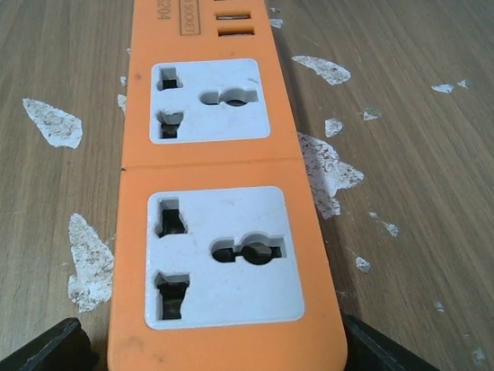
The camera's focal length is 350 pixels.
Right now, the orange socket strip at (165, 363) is 2.8 centimeters from the gripper tips.
